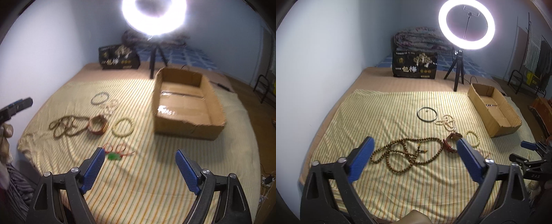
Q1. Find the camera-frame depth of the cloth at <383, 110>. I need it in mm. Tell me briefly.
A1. Around 367 millimetres.

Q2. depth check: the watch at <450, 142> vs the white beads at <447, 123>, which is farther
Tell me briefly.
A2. The white beads are farther.

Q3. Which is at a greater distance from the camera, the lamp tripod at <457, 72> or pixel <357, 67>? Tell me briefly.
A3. That would be pixel <357, 67>.

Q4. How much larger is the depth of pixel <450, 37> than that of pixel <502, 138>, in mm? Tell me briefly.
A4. It's 95 millimetres farther away.

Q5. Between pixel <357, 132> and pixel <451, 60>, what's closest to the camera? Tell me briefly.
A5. Pixel <357, 132> is nearer.

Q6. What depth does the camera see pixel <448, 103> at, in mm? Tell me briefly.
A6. About 411 millimetres.

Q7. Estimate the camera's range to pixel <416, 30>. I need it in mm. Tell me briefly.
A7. About 949 millimetres from the camera.

